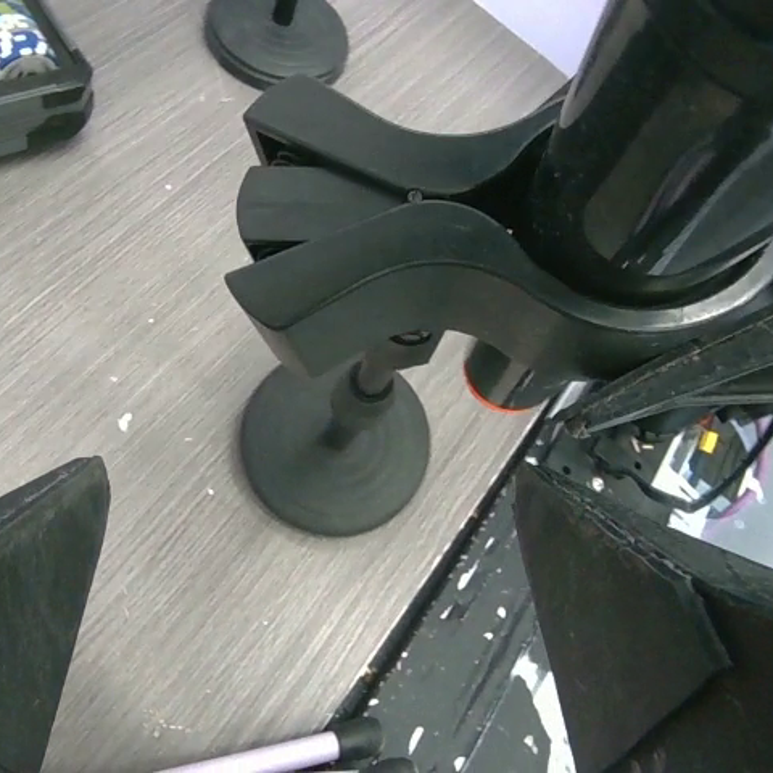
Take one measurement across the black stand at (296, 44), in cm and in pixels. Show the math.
Physical size ≈ 11.0 cm
Edge pixels: (208, 44), (347, 44)
Size in pixels = 347 - 208 = 139 px
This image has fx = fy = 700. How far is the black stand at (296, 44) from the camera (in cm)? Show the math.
Depth = focal length × physical size / size in pixels = 700 × 11.0 / 139 = 55.4 cm
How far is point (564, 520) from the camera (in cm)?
11.7
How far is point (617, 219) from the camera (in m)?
0.105
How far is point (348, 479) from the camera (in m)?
0.404
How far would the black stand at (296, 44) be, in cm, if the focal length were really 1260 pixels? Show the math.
Depth = focal length × physical size / size in pixels = 1260 × 11.0 / 139 = 99.7 cm
